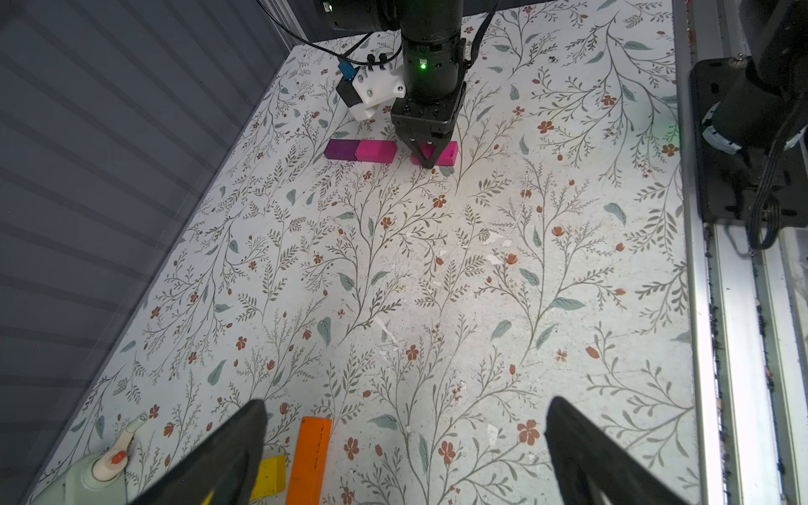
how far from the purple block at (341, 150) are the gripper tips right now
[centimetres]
41.2 cm

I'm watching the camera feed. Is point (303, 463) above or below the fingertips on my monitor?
Below

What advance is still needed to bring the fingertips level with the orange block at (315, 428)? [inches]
4.6 in

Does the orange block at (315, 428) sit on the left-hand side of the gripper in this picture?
Yep

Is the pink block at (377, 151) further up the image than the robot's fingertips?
Yep

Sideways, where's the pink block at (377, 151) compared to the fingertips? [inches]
1.5 in to the left

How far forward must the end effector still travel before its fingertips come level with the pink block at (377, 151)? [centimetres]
37.2 cm

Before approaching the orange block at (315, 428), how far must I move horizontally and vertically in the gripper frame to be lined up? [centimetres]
8.9 cm to the left / 19.1 cm down

